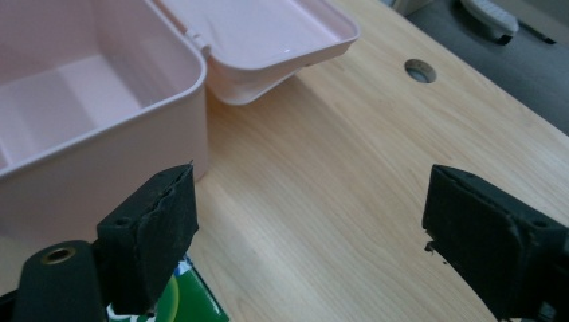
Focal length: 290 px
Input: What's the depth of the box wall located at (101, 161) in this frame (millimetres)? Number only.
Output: 184
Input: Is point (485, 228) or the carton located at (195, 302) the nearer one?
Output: point (485, 228)
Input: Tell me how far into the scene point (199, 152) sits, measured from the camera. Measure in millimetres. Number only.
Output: 248
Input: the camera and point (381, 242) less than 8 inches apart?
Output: no
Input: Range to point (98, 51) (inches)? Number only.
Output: 13.9
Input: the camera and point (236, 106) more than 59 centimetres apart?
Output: no
